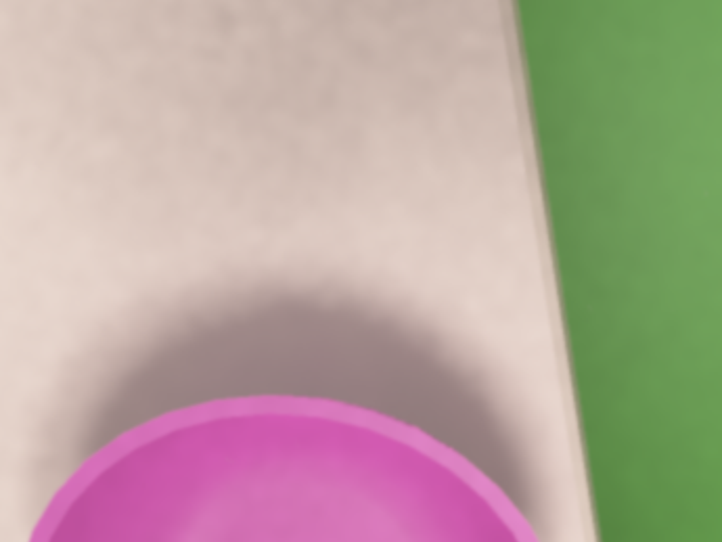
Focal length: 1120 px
| true distance pixel (x=212, y=296) to pixel (x=507, y=172) | 55 mm |
| camera-to-pixel (x=212, y=296) distance | 200 mm |
| camera-to-pixel (x=42, y=222) distance | 201 mm |
| direct distance pixel (x=375, y=19)–pixel (x=42, y=222) | 67 mm |
| depth of pixel (x=47, y=204) | 200 mm |
| pixel (x=507, y=172) depth | 185 mm |
| point-to-point distance pixel (x=430, y=423)–pixel (x=47, y=204) | 75 mm |
| depth at pixel (x=375, y=19) | 181 mm |
